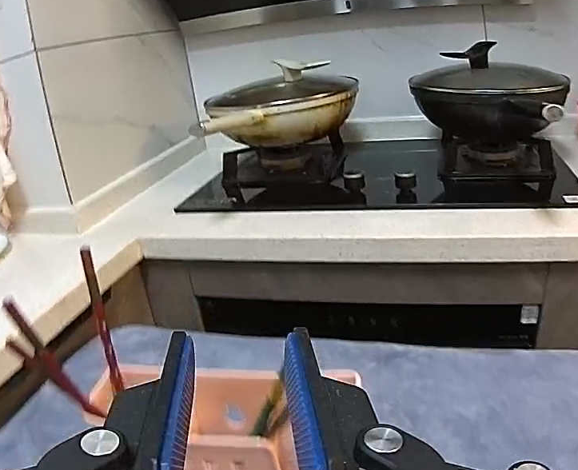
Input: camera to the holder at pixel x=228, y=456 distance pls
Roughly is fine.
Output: 11 inches
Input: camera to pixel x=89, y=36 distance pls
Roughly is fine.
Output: 35 inches
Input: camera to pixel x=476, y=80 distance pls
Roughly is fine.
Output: 31 inches
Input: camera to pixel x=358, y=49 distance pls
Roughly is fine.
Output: 46 inches
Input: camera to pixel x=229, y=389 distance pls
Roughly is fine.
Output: 14 inches
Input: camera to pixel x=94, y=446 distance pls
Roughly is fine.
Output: 3 inches
